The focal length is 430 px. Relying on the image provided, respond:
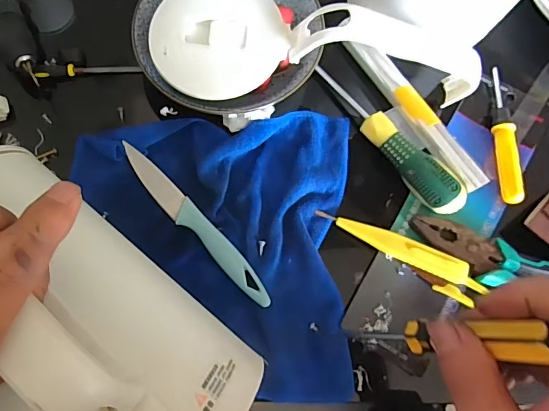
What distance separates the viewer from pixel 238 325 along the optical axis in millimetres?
359

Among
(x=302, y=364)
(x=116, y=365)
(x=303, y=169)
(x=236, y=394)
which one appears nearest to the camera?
(x=116, y=365)

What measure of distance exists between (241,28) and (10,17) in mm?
224

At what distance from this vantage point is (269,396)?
34.5cm

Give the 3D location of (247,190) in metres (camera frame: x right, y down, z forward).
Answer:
(-0.028, -0.014, 0.393)

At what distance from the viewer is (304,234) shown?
15.15 inches

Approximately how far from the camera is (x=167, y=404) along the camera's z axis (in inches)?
8.24

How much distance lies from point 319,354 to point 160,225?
173 millimetres

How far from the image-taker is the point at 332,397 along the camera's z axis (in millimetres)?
358

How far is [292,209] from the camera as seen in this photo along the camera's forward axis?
1.278 feet

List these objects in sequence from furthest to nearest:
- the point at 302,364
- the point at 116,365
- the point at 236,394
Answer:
the point at 302,364, the point at 236,394, the point at 116,365

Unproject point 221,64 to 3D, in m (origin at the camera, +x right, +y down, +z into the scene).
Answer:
(-0.048, -0.123, 0.368)

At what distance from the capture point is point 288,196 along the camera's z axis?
15.51 inches

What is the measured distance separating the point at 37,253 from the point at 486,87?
44.8 centimetres

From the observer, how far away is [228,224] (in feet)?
1.244

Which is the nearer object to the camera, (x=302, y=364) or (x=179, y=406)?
(x=179, y=406)

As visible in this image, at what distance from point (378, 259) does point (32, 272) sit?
308 millimetres

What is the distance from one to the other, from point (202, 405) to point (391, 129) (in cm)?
29.0

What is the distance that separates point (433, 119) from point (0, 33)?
0.408 metres

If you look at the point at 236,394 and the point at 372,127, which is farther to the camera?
the point at 372,127

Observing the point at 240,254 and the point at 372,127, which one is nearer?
the point at 240,254

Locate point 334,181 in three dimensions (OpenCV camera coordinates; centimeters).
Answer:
(5.0, -2.2, 40.9)

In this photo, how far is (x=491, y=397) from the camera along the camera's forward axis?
21.1 cm
